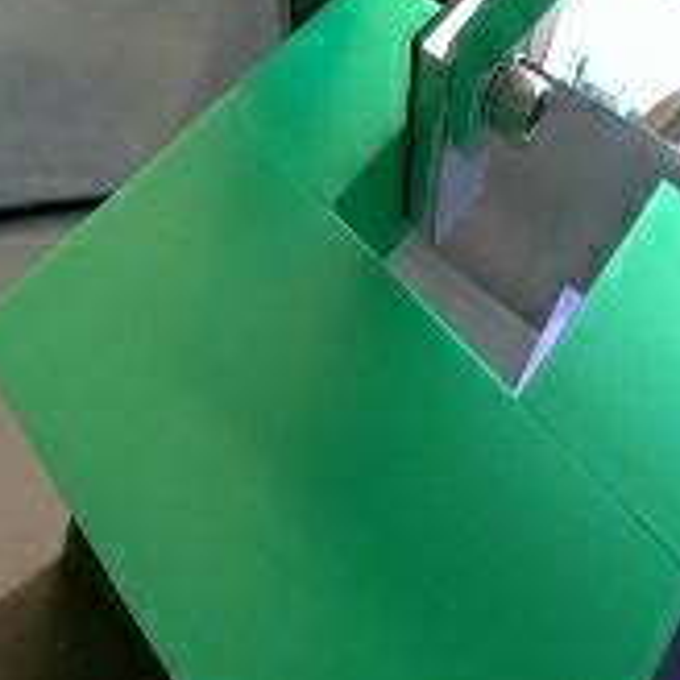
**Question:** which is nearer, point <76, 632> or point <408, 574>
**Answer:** It looks like point <408, 574> is nearer.

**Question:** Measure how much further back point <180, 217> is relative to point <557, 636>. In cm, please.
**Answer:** That's about 2.6 cm.

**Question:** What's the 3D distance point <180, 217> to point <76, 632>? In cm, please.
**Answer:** It's about 10.4 cm.

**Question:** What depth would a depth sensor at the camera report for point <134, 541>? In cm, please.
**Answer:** That's 9.3 cm.

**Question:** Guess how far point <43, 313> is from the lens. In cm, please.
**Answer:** 10.6 cm or so.

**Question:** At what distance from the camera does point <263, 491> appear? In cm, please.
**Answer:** Somewhere near 9.4 cm.

